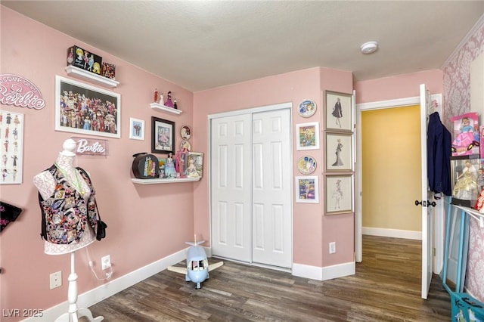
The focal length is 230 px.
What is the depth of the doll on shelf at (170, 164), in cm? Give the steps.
Opposite edges: (169, 153), (170, 178)
Real size ≈ 31.2 cm
Size in pixels = √((170 − 169)² + (178 − 153)²) = 25 px
Depth = focal length × real size ÷ size in pixels = 230 × 31.2 ÷ 25 = 287.0 cm
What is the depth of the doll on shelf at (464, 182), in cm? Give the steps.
Opposite edges: (471, 165), (471, 200)
Real size ≈ 27.6 cm
Size in pixels = 200 − 165 = 35 px
Depth = focal length × real size ÷ size in pixels = 230 × 27.6 ÷ 35 = 181.4 cm
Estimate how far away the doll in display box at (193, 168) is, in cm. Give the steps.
Opposite edges: (193, 157), (193, 178)
Real size ≈ 29.1 cm
Size in pixels = 178 − 157 = 21 px
Depth = focal length × real size ÷ size in pixels = 230 × 29.1 ÷ 21 = 318.7 cm
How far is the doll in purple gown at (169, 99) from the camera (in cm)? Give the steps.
Opposite edges: (171, 91), (167, 106)
Real size ≈ 20.3 cm
Size in pixels = √((171 − 167)² + (106 − 91)²) = 16 px
Depth = focal length × real size ÷ size in pixels = 230 × 20.3 ÷ 16 = 291.8 cm
